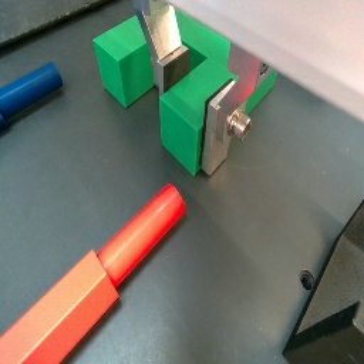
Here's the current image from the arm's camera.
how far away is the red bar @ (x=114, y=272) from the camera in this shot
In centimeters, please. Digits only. 9.8
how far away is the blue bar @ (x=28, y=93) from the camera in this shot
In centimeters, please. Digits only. 15.9
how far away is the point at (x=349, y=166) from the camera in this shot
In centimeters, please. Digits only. 14.7
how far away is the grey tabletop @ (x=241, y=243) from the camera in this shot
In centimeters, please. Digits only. 12.1
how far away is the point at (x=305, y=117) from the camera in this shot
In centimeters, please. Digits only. 16.9
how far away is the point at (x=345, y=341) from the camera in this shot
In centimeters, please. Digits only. 6.3
